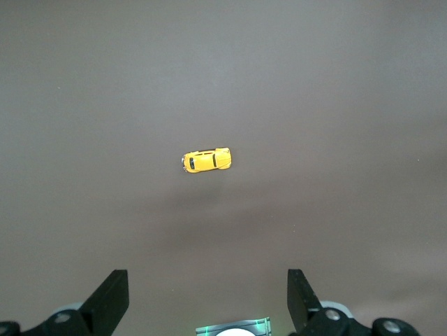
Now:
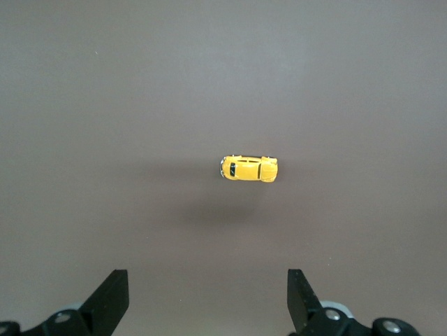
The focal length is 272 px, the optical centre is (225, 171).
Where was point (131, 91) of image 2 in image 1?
[95, 114]
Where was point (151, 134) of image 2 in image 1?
[119, 147]
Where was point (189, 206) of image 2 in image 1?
[163, 203]
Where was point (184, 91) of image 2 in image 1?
[139, 106]
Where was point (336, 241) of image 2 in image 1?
[295, 209]
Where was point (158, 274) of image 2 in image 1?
[149, 269]
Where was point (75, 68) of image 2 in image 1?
[43, 104]
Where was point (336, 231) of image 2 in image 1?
[293, 199]
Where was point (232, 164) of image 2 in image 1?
[191, 159]
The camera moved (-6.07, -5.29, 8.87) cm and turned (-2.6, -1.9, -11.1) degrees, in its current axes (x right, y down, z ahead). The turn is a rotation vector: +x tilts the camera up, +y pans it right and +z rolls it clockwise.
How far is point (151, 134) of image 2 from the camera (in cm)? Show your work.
Match in image 1: (119, 147)
Lens distortion: small
Corrected for the turn = (119, 147) rotated by (2.6, 1.9, 11.1) degrees = (136, 116)
Disparity in y = 116 - 134 = -18 px
Pixels from centre = 116 - 171 = -55 px
Depth = (focal length × move down - pixels from centre × move ahead) / disparity = (272 × (-5.29) - (-55) × 8.87) / (-18) = (-1438.88 - (-487.85)) / (-18) = -951.03 / (-18) = 52.8 cm
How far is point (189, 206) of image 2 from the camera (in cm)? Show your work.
Match in image 1: (163, 203)
Lens distortion: small
Corrected for the turn = (163, 203) rotated by (2.6, 1.9, 11.1) degrees = (169, 179)
Disparity in y = 179 - 206 = -27 px
Pixels from centre = 179 - 171 = 8 px
Depth = (focal length × move down - pixels from centre × move ahead) / disparity = (272 × (-5.29) - 8 × 8.87) / (-27) = (-1438.88 - 70.96) / (-27) = -1509.84 / (-27) = 55.9 cm
